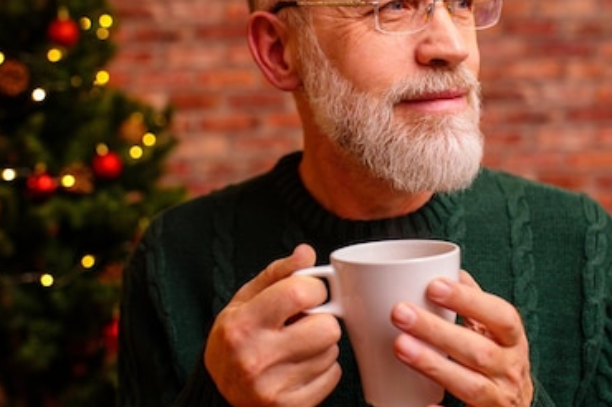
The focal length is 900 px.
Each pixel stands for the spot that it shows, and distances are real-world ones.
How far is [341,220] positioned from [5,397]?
1621mm

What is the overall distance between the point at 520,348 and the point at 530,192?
0.44 meters

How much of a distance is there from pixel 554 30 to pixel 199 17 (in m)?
1.26

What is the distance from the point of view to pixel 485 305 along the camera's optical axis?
789 millimetres

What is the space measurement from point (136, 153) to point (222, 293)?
1204 millimetres

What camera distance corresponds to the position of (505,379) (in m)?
0.82

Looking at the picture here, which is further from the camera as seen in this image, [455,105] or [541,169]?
[541,169]

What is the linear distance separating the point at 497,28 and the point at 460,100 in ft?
7.21

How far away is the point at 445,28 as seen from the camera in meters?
1.06

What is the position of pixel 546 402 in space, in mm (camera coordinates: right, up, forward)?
(239, -198, 915)

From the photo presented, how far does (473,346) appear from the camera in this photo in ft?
2.60

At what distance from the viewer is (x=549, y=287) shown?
115 cm

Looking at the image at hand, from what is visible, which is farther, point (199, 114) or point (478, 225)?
point (199, 114)

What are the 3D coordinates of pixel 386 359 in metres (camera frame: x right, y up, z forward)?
(0.07, -0.14, 0.83)

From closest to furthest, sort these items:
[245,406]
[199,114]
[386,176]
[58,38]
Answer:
[245,406], [386,176], [58,38], [199,114]

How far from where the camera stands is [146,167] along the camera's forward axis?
2.34 m

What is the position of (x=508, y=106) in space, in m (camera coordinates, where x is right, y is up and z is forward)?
(0.72, 0.35, 3.22)

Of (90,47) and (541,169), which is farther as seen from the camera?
(541,169)

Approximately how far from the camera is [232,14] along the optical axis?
315 cm

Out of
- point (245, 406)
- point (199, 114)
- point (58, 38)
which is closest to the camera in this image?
point (245, 406)

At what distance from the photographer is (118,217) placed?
2212 mm

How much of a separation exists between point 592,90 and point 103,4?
180 cm

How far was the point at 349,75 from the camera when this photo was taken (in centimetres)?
110
